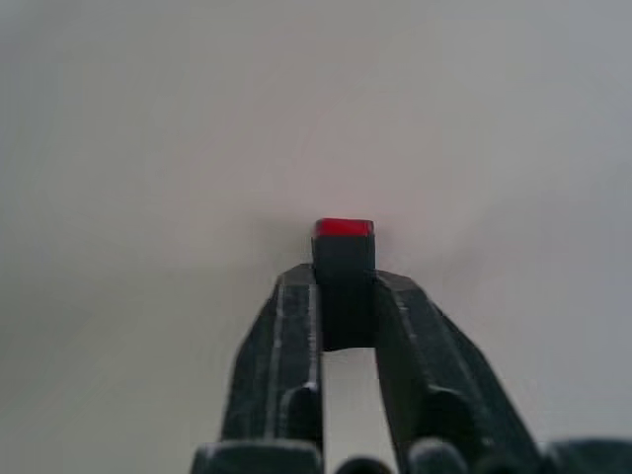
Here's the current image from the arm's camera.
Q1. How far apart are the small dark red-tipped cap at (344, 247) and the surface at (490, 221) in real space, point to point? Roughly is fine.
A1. Around 5 centimetres

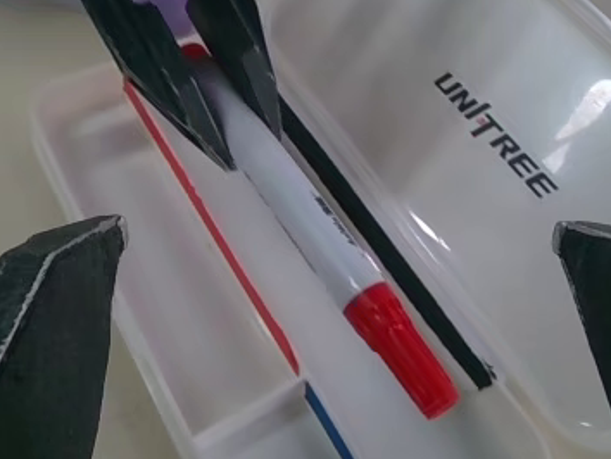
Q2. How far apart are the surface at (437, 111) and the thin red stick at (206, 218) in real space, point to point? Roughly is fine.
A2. Around 9 centimetres

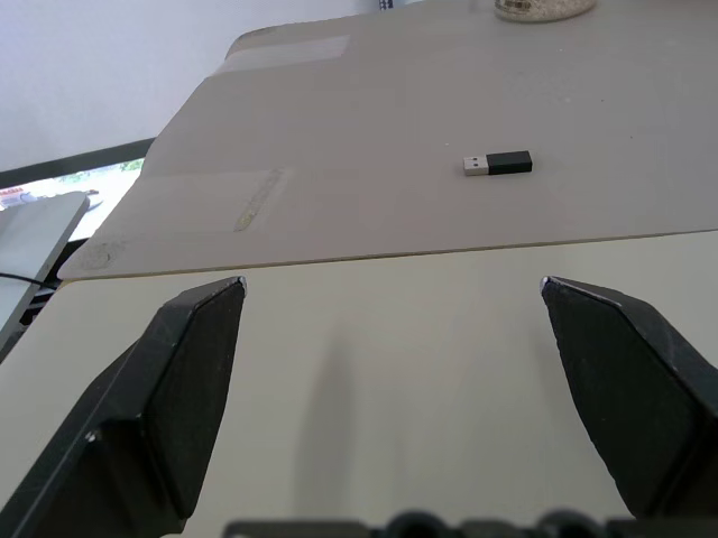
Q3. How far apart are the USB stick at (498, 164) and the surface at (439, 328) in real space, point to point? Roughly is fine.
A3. Around 11 centimetres

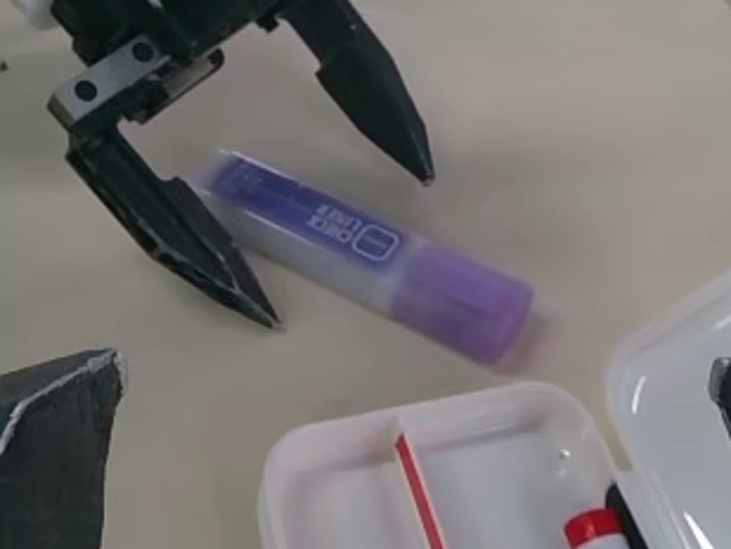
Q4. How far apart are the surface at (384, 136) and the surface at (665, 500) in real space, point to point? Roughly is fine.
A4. Around 14 centimetres

